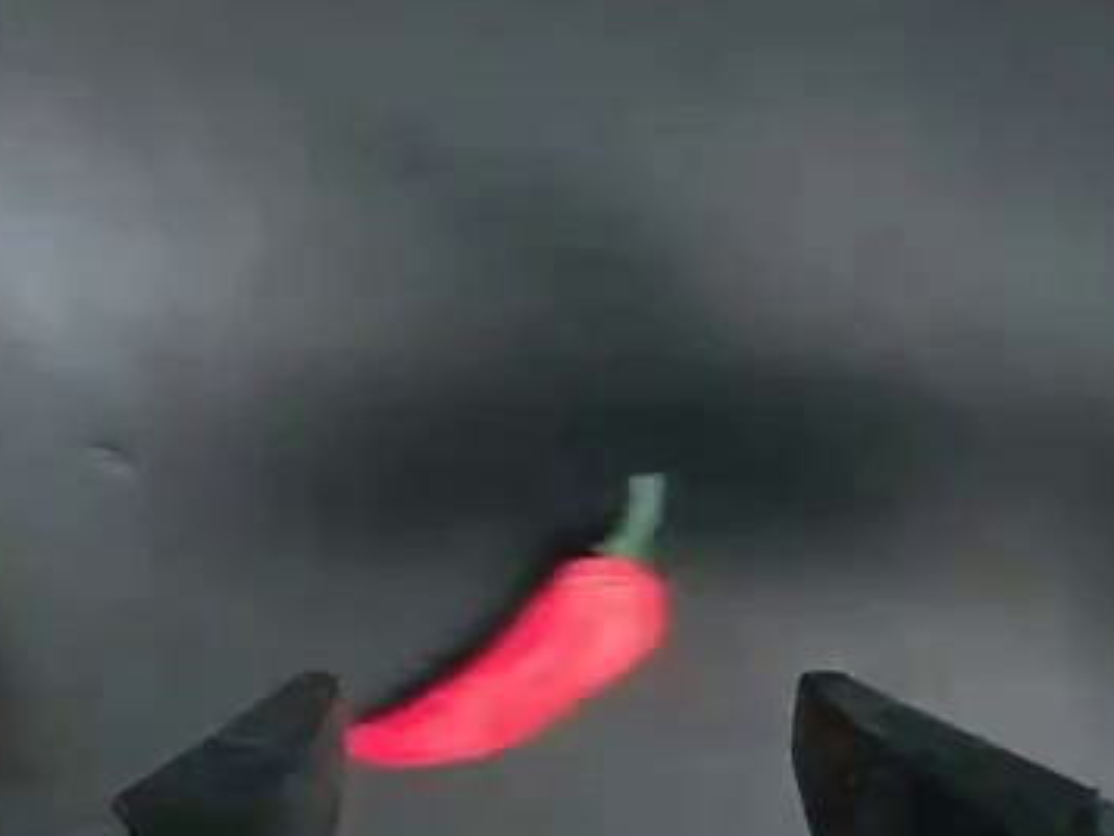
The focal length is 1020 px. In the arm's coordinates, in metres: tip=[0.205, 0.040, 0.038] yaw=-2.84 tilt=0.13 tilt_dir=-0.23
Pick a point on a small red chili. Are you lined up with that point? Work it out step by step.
Small red chili: at (521, 662)
Spot straight below the gripper: (603, 617)
Offset right in the image ≈ -0.011 m
Offset up in the image ≈ -0.008 m
Image right, in the arm's axes = (cos(yaw), sin(yaw)) = (cos(-2.84), sin(-2.84)) = (-0.955, -0.297)
Image up, in the arm's axes = (-sin(yaw), cos(yaw)) = (0.297, -0.955)
Move = offset right * image right + offset up * image up = -0.011 * (-0.955, -0.297) + (-0.008) * (0.297, -0.955) = (0.008, 0.011) m
Goal = tip + move = (0.205, 0.040) + (0.008, 0.011) = (0.213, 0.051) m
Distance to move = sqrt(0.008^2 + 0.011^2) = 0.014 m
Lined up (within 0.02 m)? 0.014 < 0.02, so yes
